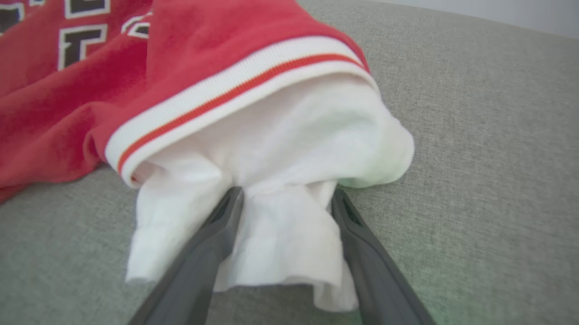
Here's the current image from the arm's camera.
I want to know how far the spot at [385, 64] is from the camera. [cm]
Roughly 16.3 centimeters
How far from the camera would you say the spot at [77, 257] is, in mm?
Roughly 100 millimeters
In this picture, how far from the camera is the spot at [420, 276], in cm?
Roughly 9.2 centimeters
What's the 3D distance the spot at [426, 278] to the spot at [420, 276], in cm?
Roughly 0.2 centimeters
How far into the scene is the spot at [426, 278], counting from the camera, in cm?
Roughly 9.1 centimeters
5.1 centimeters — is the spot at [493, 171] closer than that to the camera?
Nope
